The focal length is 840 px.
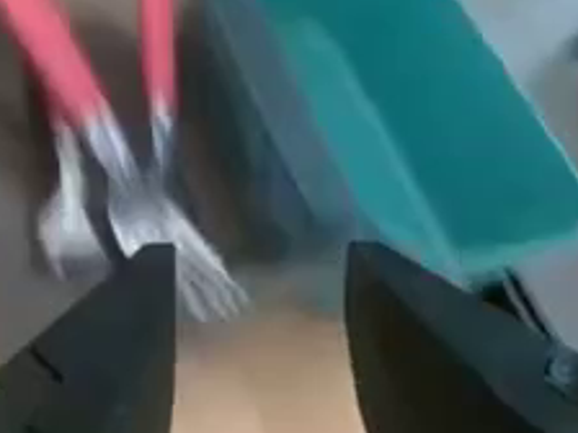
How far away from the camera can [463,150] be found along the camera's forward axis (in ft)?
1.471

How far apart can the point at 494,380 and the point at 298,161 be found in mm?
269

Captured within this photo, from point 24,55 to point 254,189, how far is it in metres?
0.113

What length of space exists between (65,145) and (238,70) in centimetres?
8.7

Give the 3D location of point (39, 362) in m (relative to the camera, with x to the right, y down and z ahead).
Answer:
(-0.021, 0.012, 0.071)

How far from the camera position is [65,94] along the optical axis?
0.319 meters

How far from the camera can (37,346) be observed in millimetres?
74

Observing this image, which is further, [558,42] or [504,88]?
[558,42]

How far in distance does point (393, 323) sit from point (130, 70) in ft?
0.925

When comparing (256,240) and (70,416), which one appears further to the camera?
(256,240)

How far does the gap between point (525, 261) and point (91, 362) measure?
0.302 metres

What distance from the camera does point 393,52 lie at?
0.472m

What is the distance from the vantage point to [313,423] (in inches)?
13.70

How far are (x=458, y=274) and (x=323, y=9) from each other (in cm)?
20.7

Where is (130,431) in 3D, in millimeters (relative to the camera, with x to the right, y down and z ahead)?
(-13, 18, 70)

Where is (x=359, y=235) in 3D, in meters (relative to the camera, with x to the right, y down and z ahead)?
(0.025, 0.006, 0.317)

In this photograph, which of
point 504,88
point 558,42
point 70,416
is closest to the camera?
point 70,416

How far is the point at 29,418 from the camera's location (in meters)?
0.062

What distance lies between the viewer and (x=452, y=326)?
0.274ft

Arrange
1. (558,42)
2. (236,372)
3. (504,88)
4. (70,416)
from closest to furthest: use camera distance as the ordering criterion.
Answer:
(70,416)
(236,372)
(504,88)
(558,42)

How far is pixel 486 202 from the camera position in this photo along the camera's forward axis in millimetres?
441

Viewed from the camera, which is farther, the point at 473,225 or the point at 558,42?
the point at 558,42

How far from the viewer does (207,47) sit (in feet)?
1.219
